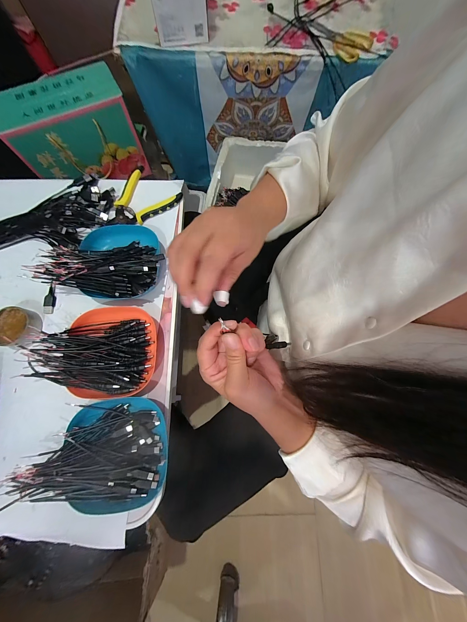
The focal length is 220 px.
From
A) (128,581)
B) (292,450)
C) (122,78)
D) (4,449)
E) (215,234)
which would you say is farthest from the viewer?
(122,78)

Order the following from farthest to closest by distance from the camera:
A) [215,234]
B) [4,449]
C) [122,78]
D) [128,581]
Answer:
1. [122,78]
2. [128,581]
3. [4,449]
4. [215,234]

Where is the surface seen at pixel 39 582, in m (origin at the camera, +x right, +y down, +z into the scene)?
(-0.474, 0.665, 0.533)

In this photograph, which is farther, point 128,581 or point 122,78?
point 122,78

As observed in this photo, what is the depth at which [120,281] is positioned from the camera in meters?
0.357

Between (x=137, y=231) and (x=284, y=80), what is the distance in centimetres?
58.5

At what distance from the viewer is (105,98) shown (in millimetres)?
576

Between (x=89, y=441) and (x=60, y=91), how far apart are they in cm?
86.0

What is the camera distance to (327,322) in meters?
0.229

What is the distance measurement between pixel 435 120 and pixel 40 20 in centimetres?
110.6

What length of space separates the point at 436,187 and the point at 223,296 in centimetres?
17.9

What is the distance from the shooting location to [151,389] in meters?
0.347

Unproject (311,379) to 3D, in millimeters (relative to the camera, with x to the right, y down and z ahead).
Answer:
(87, 77, 244)

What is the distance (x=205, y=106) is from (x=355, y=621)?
1660 millimetres

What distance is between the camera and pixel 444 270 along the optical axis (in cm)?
15.0

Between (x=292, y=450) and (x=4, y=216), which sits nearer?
(x=292, y=450)

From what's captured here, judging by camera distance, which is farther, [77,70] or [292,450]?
[77,70]

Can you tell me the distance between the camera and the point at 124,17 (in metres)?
0.545

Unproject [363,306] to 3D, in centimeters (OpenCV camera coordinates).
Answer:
(12.1, -0.4, 20.4)

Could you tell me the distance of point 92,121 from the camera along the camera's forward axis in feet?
1.954

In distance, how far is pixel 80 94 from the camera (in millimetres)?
585

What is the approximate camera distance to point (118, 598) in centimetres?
50.9

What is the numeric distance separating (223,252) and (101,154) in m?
0.760
